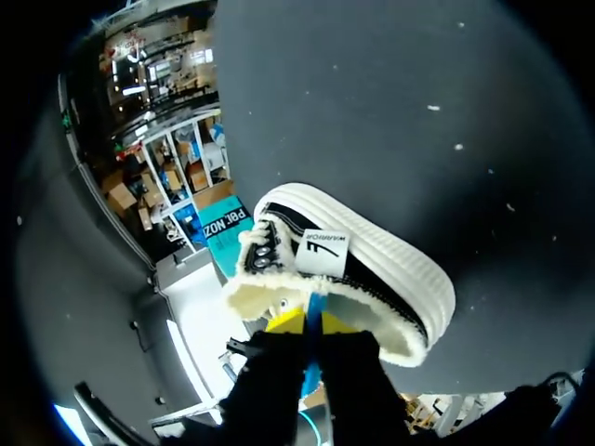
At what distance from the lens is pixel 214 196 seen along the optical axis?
2093 mm

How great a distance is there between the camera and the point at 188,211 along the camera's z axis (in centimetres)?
267.7

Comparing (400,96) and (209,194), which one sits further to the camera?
(209,194)

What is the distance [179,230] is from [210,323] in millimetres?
1819

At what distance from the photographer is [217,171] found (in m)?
2.545

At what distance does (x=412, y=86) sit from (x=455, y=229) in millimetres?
84

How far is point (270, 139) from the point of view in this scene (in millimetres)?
233

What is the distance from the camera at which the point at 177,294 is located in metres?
3.384

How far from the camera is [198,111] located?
1.863 m

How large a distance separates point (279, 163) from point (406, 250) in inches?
7.67

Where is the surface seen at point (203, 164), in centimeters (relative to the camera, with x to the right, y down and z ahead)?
(-156.1, -105.7, 239.4)

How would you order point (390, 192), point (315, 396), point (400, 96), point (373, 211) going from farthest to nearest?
point (315, 396) > point (373, 211) > point (390, 192) > point (400, 96)

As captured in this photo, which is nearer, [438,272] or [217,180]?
[438,272]

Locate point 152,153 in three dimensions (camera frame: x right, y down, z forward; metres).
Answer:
(-2.046, -1.089, 1.740)

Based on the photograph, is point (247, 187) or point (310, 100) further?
point (247, 187)

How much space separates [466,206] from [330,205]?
11.8cm

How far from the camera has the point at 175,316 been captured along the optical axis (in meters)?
3.095

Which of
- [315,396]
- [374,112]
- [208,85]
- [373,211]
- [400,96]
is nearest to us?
[400,96]

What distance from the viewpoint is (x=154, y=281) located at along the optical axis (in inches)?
128.62

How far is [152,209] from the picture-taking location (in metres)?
2.278

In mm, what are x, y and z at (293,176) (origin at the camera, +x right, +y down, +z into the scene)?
(-21, -75, 229)

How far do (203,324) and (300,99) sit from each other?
400.4cm

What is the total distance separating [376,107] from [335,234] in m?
0.098
